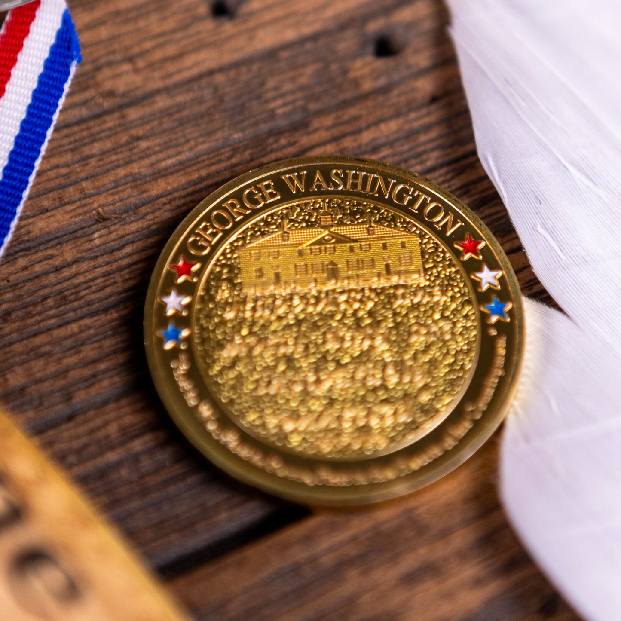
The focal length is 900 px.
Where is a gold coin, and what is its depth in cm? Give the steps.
Location: (334, 330)
Opposite edges: (148, 305), (520, 352)
Span in pixels = √((520 − 148)² + (352 − 305)²) = 375 px
Actual span ≈ 4.1 cm
Distance from the camera = focal length × actual span ÷ span in pixels = 900 × 4.1 ÷ 375 = 9.8 cm
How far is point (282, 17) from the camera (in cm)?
11.5
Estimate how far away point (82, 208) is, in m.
0.105
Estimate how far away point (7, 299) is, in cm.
10.0
